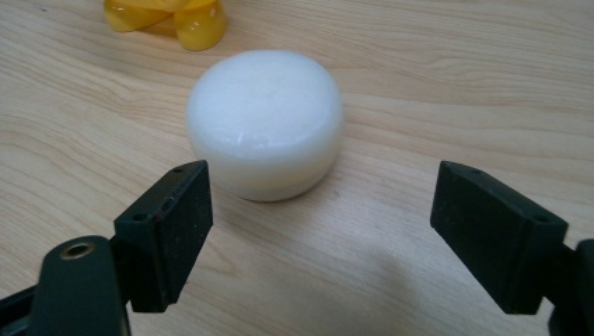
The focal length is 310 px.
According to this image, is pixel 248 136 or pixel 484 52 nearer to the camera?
pixel 248 136

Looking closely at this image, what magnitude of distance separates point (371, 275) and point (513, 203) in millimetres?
63

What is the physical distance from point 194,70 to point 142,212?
5.58 inches

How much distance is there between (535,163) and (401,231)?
0.248 ft

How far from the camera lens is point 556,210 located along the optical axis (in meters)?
0.129

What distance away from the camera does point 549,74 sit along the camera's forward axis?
6.73 inches

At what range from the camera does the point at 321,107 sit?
119 mm

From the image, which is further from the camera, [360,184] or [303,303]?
[360,184]

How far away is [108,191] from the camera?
0.469 ft

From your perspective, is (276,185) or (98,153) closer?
(276,185)

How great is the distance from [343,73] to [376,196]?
81mm

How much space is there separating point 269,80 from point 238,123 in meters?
0.024

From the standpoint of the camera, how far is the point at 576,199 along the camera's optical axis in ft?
0.430

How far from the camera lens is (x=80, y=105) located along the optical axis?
0.174 m

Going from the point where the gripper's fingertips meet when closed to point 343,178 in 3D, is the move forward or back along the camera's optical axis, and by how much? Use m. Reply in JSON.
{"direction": "forward", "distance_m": 0.029}

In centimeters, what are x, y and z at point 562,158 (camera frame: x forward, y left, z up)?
(14.2, -12.5, 0.4)

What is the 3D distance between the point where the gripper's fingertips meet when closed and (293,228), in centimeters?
2.8

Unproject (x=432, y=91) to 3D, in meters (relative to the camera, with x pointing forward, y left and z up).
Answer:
(0.168, -0.075, 0.042)

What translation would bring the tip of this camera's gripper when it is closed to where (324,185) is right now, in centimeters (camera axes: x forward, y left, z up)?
(2.7, -0.4, -0.2)

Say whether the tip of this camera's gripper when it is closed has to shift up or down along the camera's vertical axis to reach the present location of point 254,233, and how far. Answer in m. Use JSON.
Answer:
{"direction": "down", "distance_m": 0.021}

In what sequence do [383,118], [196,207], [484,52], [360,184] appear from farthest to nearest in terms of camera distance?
[484,52]
[383,118]
[360,184]
[196,207]

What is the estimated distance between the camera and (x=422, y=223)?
12.8 centimetres

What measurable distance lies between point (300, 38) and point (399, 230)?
13.8 centimetres

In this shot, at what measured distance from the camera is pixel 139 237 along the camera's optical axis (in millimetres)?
63

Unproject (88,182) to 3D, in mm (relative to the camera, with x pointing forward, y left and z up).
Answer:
(146, 100, -7)

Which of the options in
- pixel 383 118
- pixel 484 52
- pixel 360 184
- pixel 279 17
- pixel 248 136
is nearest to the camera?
pixel 248 136

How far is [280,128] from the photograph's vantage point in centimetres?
11.4
